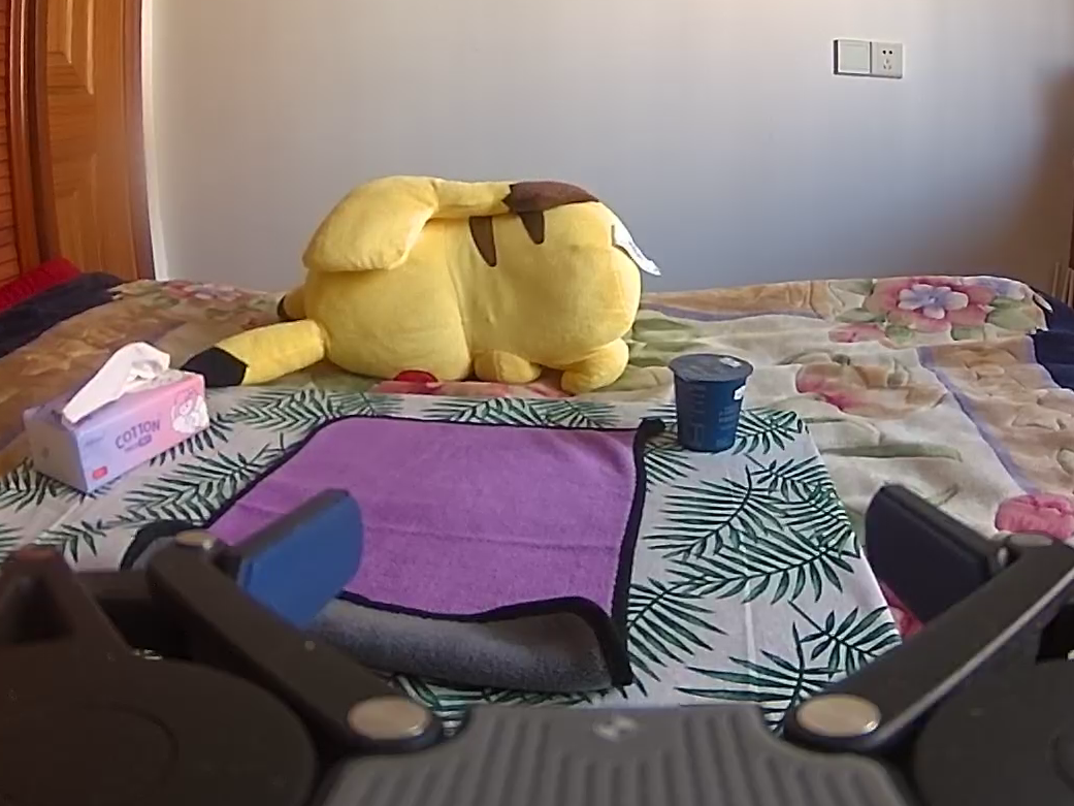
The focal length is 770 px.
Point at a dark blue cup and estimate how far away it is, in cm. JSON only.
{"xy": [708, 380], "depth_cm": 60.0}
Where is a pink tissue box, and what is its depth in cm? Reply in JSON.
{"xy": [84, 455], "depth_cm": 47.8}
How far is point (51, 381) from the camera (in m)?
0.683
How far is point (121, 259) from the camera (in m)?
1.754
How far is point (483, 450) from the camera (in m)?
0.604
